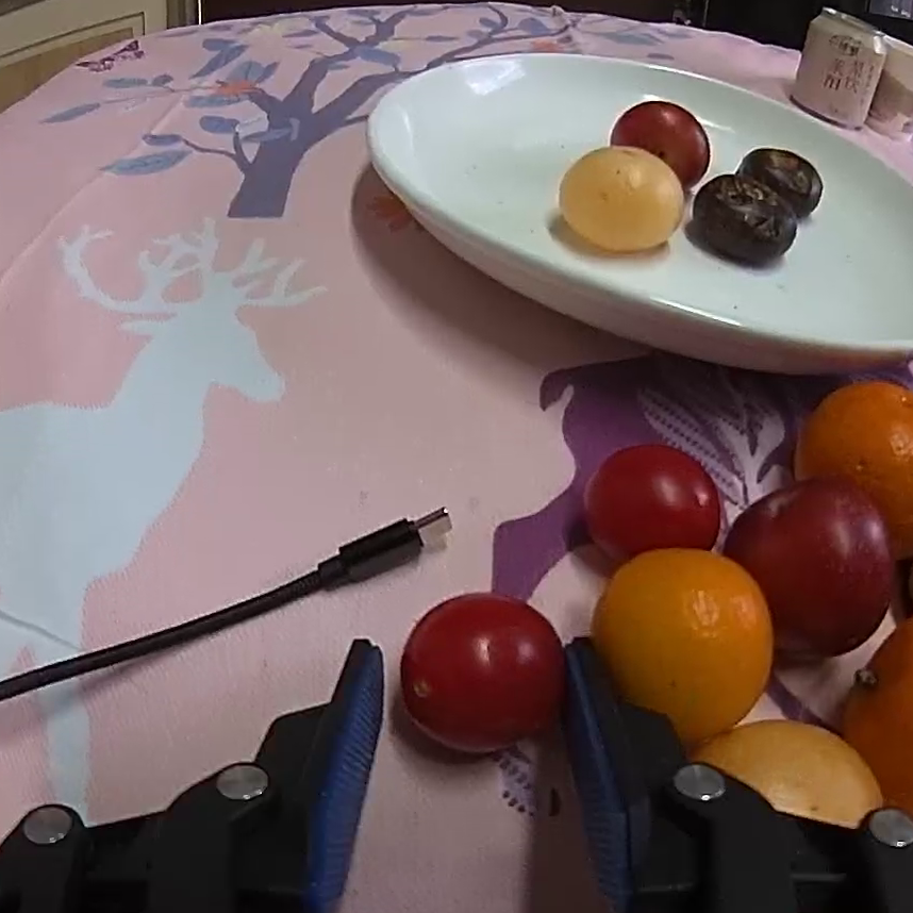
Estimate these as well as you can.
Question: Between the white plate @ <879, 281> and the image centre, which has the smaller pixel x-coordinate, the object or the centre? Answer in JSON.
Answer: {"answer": "the centre"}

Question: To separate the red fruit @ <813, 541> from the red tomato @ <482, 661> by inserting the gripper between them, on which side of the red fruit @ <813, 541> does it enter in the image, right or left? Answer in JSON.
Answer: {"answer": "left"}

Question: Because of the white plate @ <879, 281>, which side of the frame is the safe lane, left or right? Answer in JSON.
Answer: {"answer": "left"}

